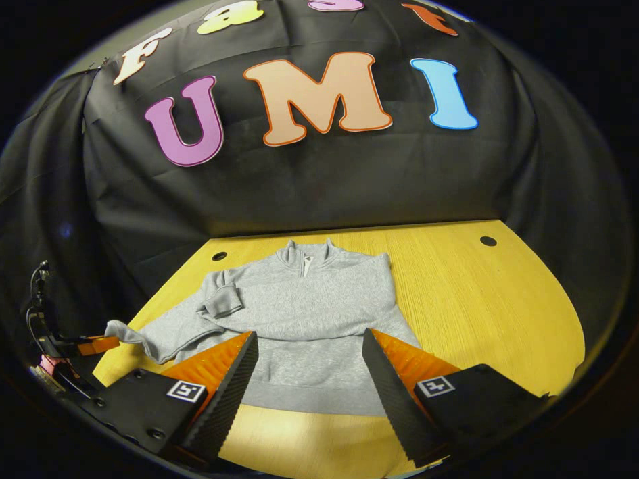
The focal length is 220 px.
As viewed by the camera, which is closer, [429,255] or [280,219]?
[429,255]

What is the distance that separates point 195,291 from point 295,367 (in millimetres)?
368

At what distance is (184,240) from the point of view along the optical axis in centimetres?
72.3

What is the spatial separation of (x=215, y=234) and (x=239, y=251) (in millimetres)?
170

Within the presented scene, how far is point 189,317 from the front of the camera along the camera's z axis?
15.67 inches

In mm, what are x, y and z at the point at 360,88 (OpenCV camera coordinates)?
(119, -472, 451)

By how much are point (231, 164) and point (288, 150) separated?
18.3 centimetres

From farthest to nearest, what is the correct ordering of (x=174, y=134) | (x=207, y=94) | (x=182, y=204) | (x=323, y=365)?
1. (x=182, y=204)
2. (x=174, y=134)
3. (x=207, y=94)
4. (x=323, y=365)

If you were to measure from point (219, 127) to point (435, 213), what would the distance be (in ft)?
2.422

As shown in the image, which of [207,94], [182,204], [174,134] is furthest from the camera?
[182,204]

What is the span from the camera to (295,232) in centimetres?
74.2

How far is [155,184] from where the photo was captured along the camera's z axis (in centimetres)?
60.9

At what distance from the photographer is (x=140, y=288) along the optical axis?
30.53 inches

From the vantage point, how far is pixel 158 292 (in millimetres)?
498

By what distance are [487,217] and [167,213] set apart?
1199mm

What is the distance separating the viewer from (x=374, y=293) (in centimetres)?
39.8

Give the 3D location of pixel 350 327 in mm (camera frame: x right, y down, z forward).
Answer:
(53, 165, 331)

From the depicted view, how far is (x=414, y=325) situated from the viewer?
1.098 feet

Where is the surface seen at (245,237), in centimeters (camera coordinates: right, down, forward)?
(-27.0, -0.9, 75.7)

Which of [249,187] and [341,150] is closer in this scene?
[341,150]

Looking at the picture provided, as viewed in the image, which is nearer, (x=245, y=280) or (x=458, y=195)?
(x=245, y=280)

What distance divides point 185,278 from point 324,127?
640mm

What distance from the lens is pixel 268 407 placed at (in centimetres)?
21.7
